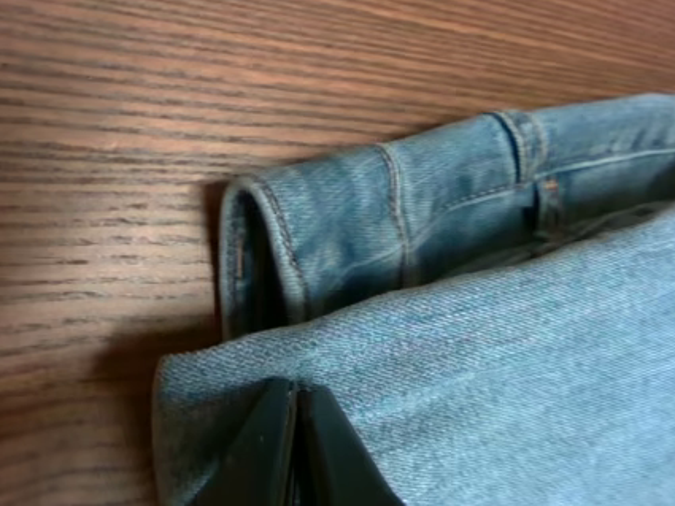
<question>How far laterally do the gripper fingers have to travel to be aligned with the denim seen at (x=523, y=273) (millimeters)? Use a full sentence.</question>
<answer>Centering the tool tip on the denim seen at (x=523, y=273) calls for a sideways translation of 57 millimeters to the right.</answer>
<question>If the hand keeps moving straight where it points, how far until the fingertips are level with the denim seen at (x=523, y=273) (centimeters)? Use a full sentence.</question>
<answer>Measured along the approach axis, the fingertips are short of the denim seen at (x=523, y=273) by 4.0 centimeters.</answer>
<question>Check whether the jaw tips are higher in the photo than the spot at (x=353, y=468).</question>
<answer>Yes.</answer>
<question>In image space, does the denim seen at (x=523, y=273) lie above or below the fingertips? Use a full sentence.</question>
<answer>In the photo, the denim seen at (x=523, y=273) is above the fingertips.</answer>
